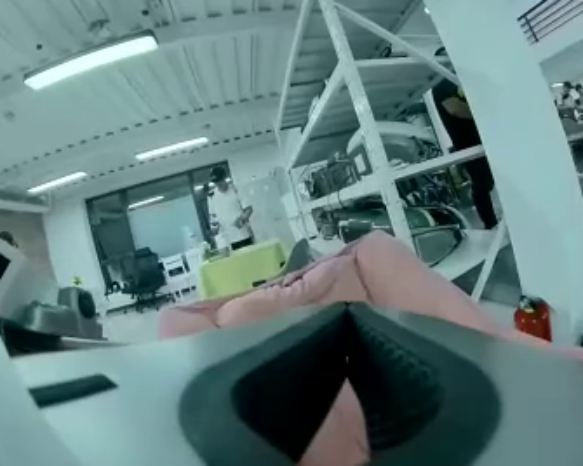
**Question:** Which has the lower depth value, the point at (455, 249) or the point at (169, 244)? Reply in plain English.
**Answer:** That's the point at (455, 249).

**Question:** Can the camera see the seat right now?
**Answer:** yes

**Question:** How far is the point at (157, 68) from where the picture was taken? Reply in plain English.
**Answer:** About 8.5 feet.

